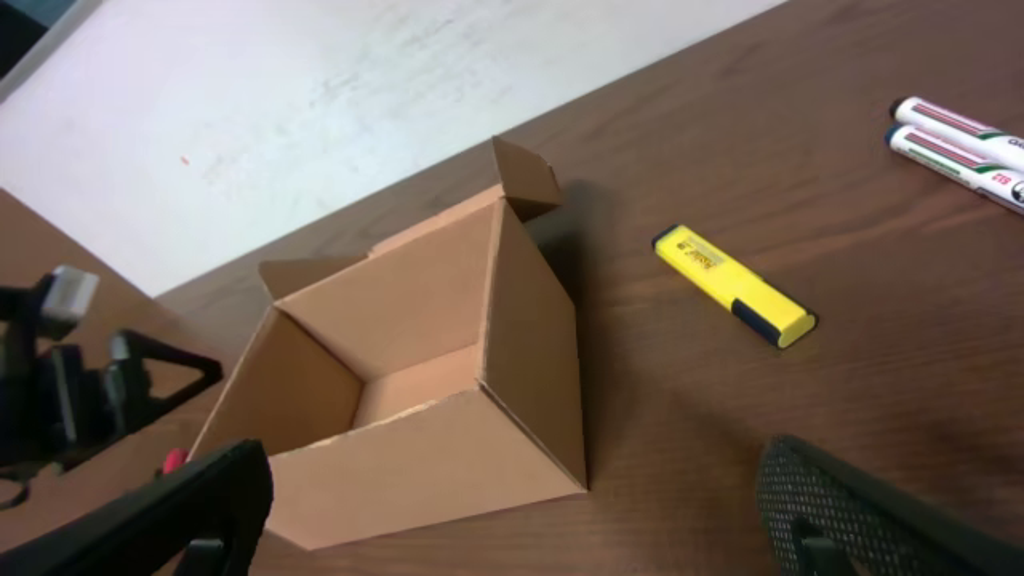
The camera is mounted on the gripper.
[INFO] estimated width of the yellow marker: 24mm
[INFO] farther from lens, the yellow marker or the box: The box
